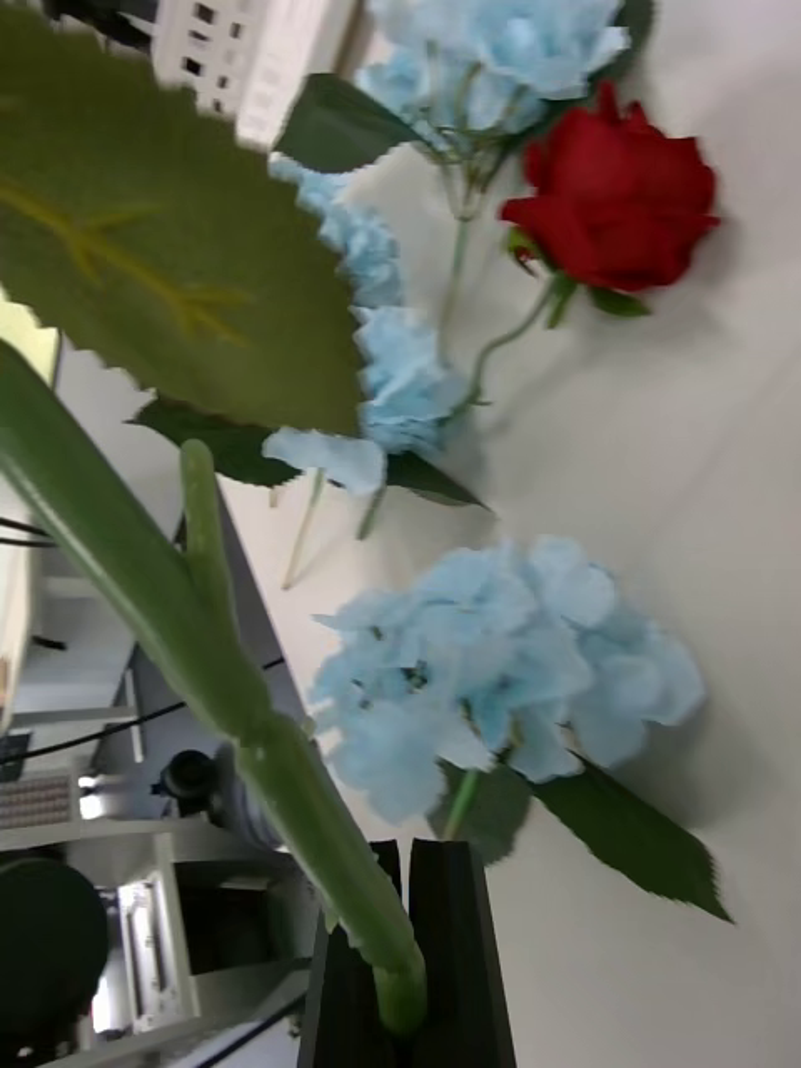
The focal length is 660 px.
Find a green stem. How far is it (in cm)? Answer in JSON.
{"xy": [299, 543], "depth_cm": 56.2}
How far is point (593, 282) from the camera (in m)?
0.285
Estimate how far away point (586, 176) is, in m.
0.252
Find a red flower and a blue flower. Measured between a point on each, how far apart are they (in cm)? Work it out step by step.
Red flower: at (608, 197), depth: about 25.0 cm
Blue flower: at (357, 464), depth: about 35.2 cm
Offset in the image plane: about 13.7 cm
Depth offset = 35.2 - 25.0 = 10.2 cm
Straight-line distance = sqrt(offset in the image plane^2 + depth offset^2) = sqrt(13.7^2 + 10.2^2) = 17.1 cm
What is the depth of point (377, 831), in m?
0.441
